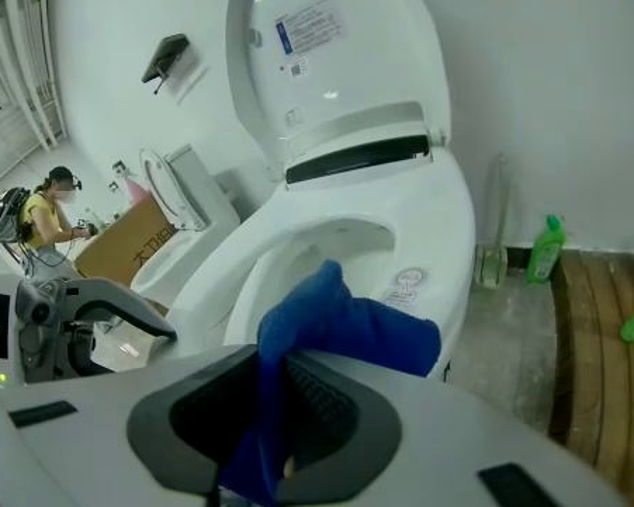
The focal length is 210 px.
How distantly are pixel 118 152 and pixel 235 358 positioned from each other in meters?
2.487

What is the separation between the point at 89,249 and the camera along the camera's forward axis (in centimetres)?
65.1

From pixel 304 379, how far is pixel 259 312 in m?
0.268

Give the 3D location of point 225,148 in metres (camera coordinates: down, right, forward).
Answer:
(-0.475, -0.395, 0.825)

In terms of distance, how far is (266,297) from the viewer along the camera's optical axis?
1.184 feet

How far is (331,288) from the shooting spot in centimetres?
12.0

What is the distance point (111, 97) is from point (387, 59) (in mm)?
1753

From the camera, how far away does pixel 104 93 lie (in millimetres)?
805

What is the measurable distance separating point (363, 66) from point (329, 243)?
381 mm

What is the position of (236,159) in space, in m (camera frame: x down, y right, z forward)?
(-0.425, -0.348, 0.852)

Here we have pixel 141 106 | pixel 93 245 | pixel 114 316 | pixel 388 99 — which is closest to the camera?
pixel 114 316

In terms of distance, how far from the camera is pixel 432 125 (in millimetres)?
345

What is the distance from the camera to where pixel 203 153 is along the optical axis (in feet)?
3.003

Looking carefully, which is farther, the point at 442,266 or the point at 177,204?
the point at 177,204

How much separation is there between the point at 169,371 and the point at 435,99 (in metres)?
0.481

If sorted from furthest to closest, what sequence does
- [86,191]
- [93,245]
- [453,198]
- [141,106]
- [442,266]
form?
[86,191] → [141,106] → [93,245] → [453,198] → [442,266]

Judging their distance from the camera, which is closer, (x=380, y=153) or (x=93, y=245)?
(x=380, y=153)

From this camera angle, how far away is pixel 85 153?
2033mm

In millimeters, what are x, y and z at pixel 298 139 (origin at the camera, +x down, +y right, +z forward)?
(-281, -38, 485)

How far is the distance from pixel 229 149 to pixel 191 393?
982mm

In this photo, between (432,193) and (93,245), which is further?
(93,245)

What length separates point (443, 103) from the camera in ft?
0.984

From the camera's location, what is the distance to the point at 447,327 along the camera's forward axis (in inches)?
7.88
